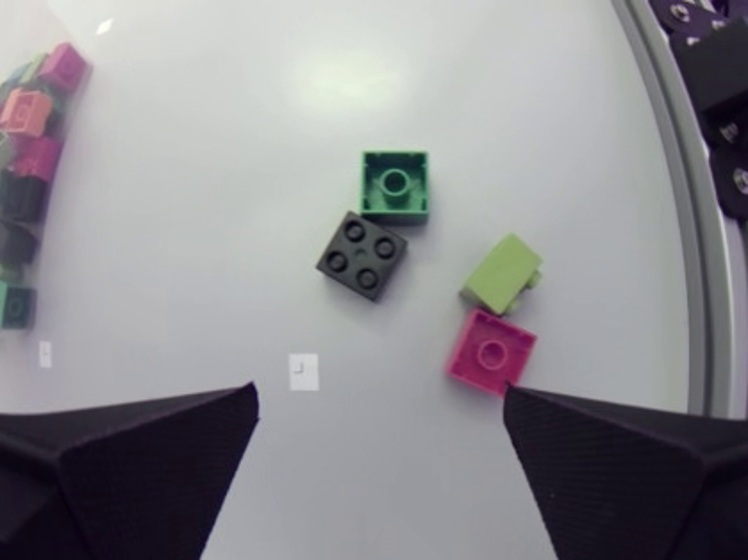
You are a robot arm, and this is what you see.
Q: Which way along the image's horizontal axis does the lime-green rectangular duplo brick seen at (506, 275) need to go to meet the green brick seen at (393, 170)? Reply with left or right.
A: left
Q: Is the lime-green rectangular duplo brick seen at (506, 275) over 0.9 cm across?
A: yes
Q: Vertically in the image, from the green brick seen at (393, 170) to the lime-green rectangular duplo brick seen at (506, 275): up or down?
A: down
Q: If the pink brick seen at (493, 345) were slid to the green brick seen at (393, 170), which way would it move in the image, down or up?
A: up
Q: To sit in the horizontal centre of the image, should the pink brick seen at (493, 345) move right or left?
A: left
